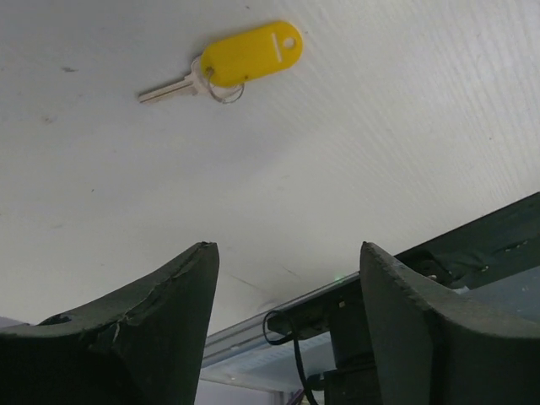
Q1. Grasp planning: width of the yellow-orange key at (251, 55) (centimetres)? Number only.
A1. 2.1

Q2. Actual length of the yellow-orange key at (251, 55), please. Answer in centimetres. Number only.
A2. 5.0

